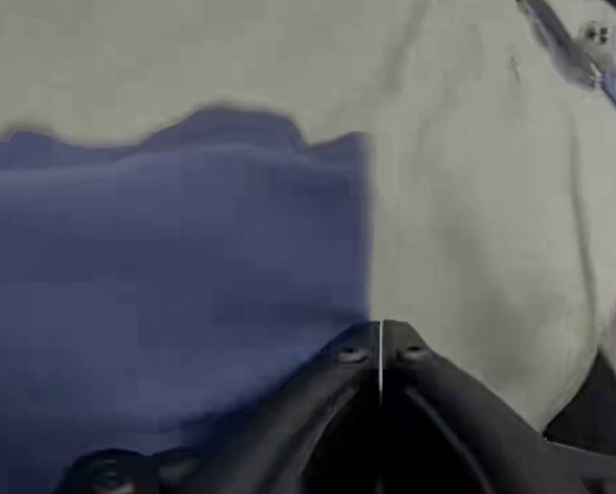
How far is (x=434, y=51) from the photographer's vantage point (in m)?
0.225

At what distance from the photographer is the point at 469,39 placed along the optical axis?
0.816ft

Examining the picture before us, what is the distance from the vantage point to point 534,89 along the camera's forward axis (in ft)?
0.856

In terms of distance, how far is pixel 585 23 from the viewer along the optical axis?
1.345 ft

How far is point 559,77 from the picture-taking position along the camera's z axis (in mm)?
292

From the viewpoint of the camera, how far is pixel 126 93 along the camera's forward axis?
13.8 cm

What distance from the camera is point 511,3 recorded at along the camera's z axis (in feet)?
1.036

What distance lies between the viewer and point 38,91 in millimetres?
121
